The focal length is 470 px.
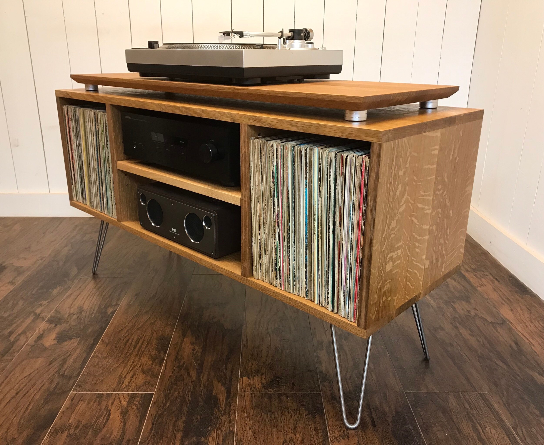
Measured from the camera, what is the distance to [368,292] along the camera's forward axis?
80 centimetres

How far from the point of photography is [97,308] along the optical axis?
142 cm

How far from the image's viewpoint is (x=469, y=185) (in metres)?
1.00

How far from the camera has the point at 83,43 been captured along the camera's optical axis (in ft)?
6.65

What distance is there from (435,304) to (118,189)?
1.00 m

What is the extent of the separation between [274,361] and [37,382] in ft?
1.82

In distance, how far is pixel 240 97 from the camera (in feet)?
3.17

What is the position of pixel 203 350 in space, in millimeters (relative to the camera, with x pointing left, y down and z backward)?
(176, 330, -1213)

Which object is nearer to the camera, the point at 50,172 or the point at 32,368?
the point at 32,368

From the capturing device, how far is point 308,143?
0.87m

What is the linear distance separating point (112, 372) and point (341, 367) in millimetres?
549

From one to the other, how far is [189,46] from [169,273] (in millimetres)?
828

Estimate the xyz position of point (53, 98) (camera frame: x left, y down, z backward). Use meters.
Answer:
(0.97, -0.55, -2.10)

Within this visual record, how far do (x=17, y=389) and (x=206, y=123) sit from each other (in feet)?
2.42

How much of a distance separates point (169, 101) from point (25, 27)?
1.30 metres

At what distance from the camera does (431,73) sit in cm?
204

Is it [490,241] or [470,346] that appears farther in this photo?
[490,241]

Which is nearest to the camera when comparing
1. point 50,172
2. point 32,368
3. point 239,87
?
point 239,87

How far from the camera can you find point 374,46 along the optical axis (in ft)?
6.56

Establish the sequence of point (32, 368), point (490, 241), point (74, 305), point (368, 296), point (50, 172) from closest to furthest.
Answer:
1. point (368, 296)
2. point (32, 368)
3. point (74, 305)
4. point (490, 241)
5. point (50, 172)

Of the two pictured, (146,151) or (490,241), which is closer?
(146,151)

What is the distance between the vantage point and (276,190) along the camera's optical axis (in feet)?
2.99

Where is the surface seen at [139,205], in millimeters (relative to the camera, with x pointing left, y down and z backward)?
(353, -44, -1256)
